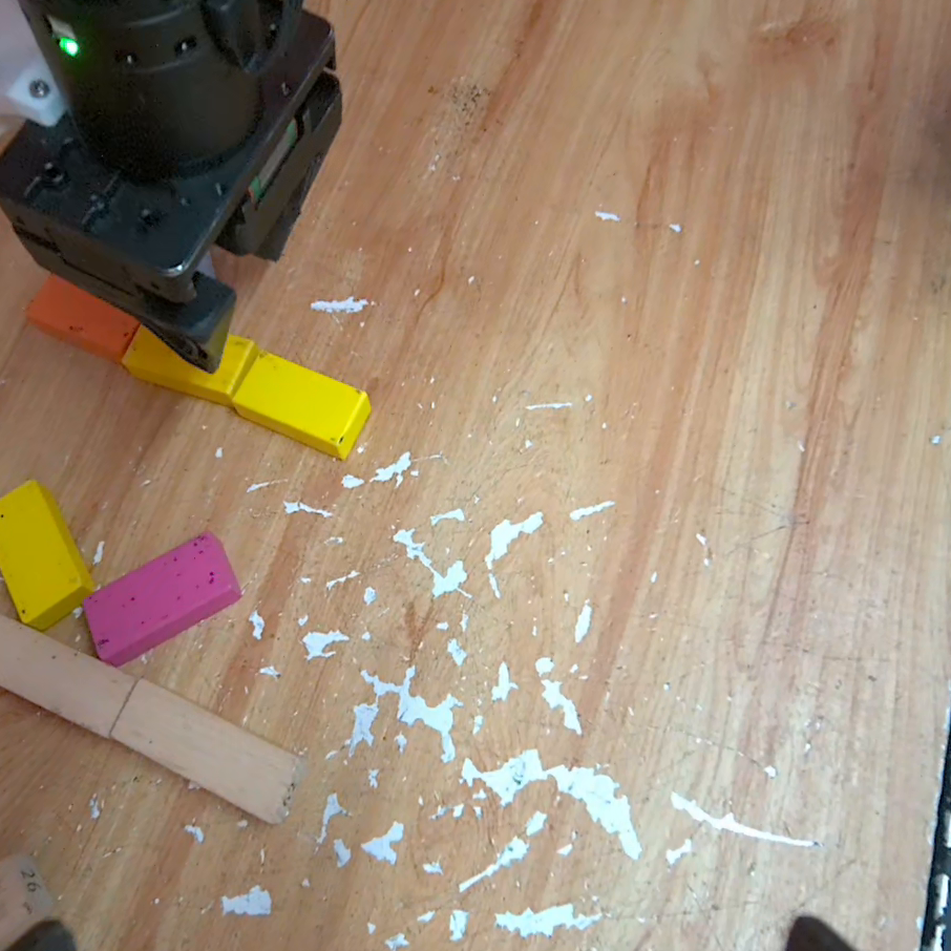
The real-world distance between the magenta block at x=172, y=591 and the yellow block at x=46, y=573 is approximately 0.060 meters.
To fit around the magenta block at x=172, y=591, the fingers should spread 0.032 meters.
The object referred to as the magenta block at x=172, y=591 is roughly 0.063 meters long.
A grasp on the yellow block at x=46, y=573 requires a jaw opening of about 0.034 meters.
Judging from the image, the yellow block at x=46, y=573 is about 0.063 meters long.
